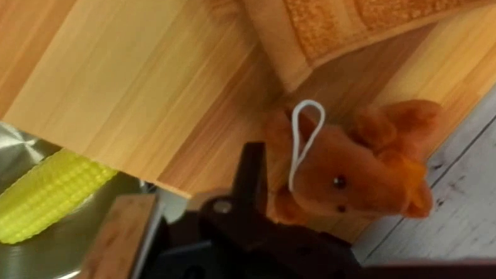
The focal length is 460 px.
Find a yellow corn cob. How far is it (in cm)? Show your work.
Pixel: (53, 188)
Edges: (27, 171), (63, 216)
Size in pixels = sqrt((63 - 27)**2 + (216 - 171)**2) = 58 px
Physical size ~ 3.1 cm
Distance from the camera = focal length * physical size / size in pixels = 460 * 3.1 / 58 = 24.6 cm
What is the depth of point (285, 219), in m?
0.206
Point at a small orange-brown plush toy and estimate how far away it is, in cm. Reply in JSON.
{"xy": [358, 174], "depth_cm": 17.6}
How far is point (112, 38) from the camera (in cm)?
15.9
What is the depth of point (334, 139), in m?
0.182
